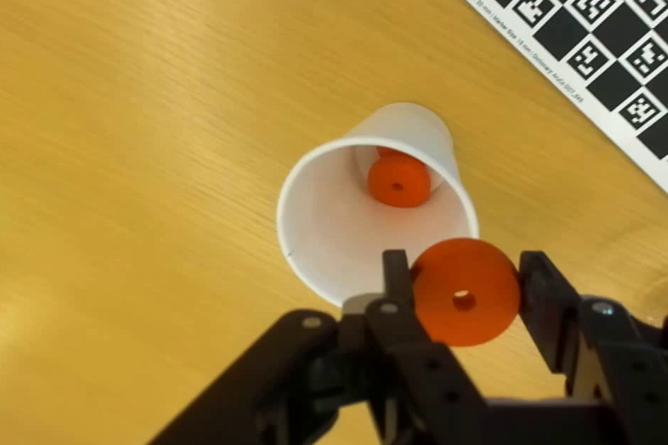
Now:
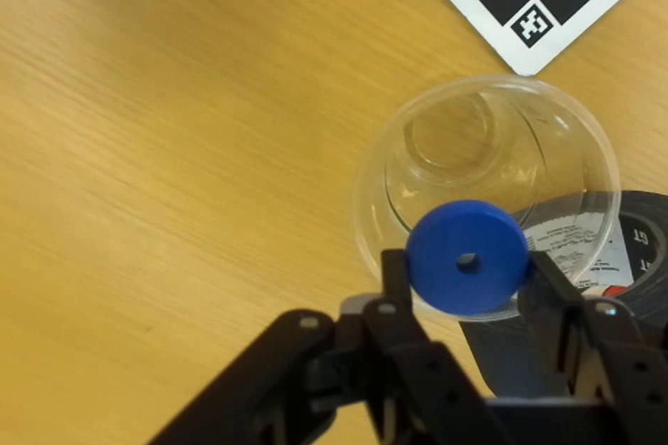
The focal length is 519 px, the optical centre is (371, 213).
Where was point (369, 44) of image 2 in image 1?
[623, 252]
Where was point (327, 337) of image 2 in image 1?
on the gripper
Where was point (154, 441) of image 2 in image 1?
on the gripper
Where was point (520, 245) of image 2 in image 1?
moved
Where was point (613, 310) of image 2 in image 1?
on the gripper
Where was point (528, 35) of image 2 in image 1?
out of view
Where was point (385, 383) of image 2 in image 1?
on the gripper
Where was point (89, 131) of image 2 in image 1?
hidden
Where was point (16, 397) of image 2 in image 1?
out of view
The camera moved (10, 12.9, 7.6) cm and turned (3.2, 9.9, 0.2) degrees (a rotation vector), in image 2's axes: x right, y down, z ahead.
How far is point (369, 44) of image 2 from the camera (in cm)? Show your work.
Same point in image 1: (623, 252)
Lens distortion: small
Without the rotation = (623, 252) rotated by (-3.2, -9.9, -0.2) degrees = (521, 277)
Shift in y = 277 − 44 = 233 px
Pixels from centre = 277 − 213 = 64 px
Depth = (focal length × move down − pixels from centre × move ahead) ÷ shift = (519 × 12.9 − 64 × 7.6) ÷ 233 = (6695.1 − 486.4) ÷ 233 = 6208.7 ÷ 233 = 26.6 cm
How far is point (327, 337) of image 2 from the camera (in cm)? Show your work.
Same point in image 1: it moves with the camera, so can't triangulate
Depth ≈ 11.5 cm
